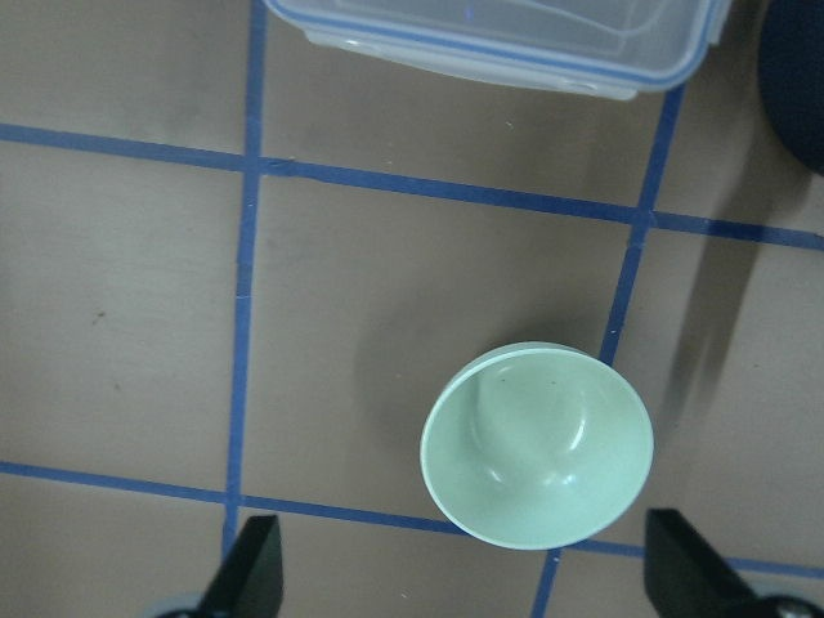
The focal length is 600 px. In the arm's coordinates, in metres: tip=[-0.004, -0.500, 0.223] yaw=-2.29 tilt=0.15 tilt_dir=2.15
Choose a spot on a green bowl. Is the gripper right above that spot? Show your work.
Green bowl: at (536, 440)
Spot straight below the gripper: (447, 309)
Error right in the image ≈ 0.058 m
Error up in the image ≈ -0.092 m
Image right, in the arm's axes = (cos(yaw), sin(yaw)) = (cos(-2.29), sin(-2.29)) = (-0.659, -0.752)
Image up, in the arm's axes = (-sin(yaw), cos(yaw)) = (0.752, -0.659)
Move = error right · image right + error up · image up = 0.058 · (-0.659, -0.752) + (-0.092) · (0.752, -0.659) = (-0.107, 0.017) m
New position = tip + move = (-0.004, -0.500) + (-0.107, 0.017) = (-0.111, -0.483) m
Length of the move = √((-0.107)² + 0.017²) = 0.108 m
Lined up (within 0.02 m)? 0.108 ≥ 0.02, so no
